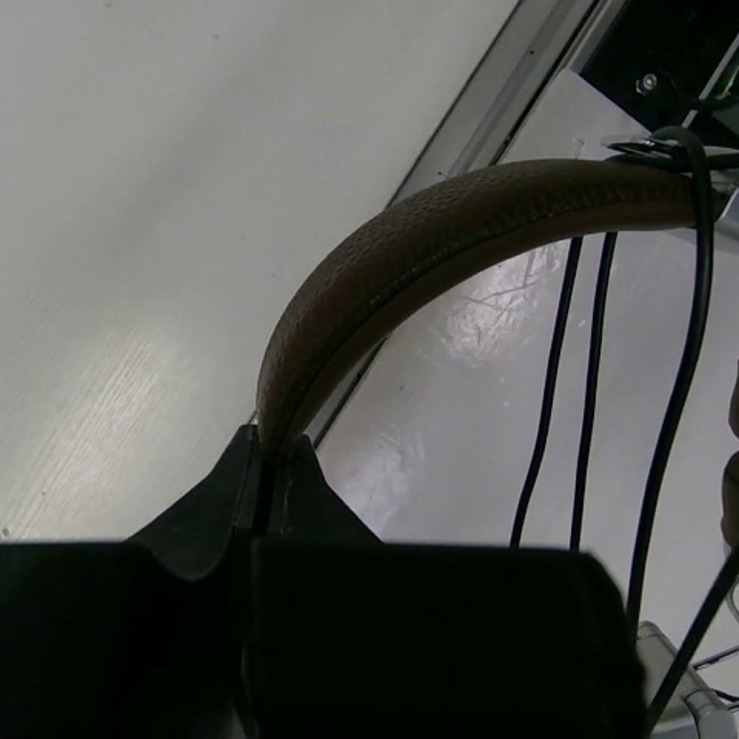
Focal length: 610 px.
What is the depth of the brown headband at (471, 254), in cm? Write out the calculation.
True size ~ 8.1 cm
Endpoints: (262, 368), (634, 166)
Apparent size = sqrt((634 - 262)**2 + (368 - 166)**2) = 423 px
Distance from the camera = focal length * true size / apparent size = 610 * 8.1 / 423 = 11.7 cm
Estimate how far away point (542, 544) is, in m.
0.37
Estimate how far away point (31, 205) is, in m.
0.34
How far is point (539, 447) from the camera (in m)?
0.37
